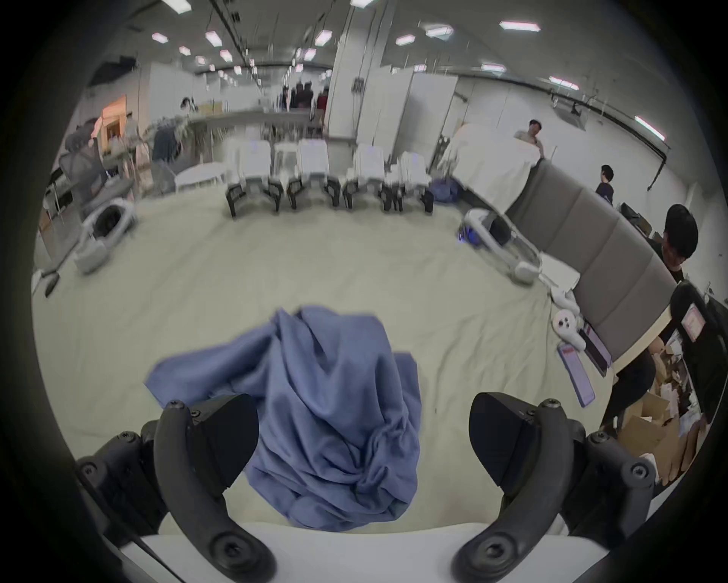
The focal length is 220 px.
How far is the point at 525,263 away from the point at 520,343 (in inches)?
9.68

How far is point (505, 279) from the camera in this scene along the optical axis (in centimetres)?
50.9

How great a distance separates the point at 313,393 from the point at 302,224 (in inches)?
17.65

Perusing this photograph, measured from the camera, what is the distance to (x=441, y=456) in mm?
199

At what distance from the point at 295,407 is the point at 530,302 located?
0.59m

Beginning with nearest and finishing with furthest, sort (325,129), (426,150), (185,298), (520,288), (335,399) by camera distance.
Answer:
(335,399), (185,298), (520,288), (426,150), (325,129)

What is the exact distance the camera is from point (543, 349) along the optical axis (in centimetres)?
35.1

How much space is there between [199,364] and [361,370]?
22.1cm

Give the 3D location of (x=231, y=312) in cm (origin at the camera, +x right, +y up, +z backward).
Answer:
(-20.4, -3.1, -28.8)

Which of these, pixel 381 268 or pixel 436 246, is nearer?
pixel 381 268

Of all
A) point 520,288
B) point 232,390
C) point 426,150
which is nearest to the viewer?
point 232,390

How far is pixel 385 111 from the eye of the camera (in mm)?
3034

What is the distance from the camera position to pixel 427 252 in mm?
512

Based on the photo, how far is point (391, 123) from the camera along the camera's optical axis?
294.8 cm

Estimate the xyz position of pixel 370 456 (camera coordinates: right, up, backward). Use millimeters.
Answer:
(5, -135, -142)

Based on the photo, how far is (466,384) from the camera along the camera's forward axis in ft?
0.91

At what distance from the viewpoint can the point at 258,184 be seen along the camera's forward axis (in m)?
0.48

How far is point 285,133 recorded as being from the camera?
4.34m

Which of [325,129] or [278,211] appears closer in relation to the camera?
[278,211]

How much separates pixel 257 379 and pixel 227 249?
307mm

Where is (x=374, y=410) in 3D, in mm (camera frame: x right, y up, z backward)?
(8, -92, -150)

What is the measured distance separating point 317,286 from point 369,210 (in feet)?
1.22

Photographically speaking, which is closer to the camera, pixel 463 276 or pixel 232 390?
pixel 232 390
